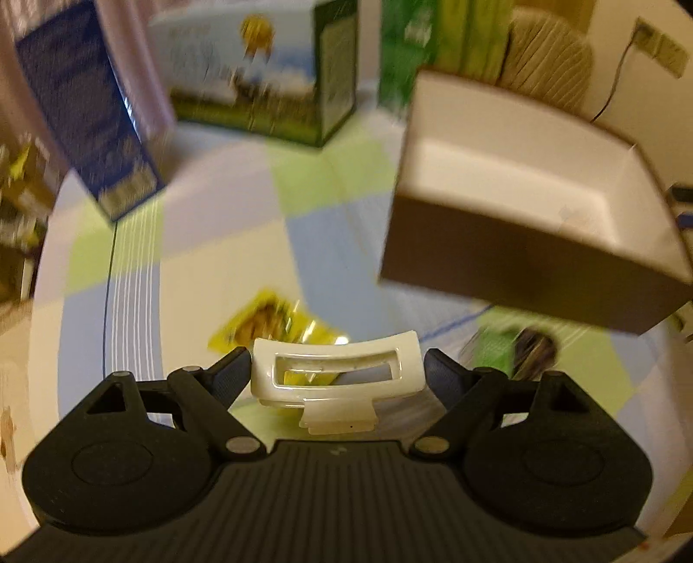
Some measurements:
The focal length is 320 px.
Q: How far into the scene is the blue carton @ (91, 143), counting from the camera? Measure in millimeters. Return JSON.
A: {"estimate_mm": 252}
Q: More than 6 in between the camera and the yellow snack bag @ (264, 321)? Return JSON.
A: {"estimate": true}
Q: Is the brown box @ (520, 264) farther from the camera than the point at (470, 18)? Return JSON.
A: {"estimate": false}
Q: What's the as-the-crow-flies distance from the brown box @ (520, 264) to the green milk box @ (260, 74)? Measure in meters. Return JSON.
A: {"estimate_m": 0.348}
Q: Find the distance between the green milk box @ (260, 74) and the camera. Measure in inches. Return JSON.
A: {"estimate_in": 12.9}
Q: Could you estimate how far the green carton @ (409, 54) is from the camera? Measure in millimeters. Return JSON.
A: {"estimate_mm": 348}
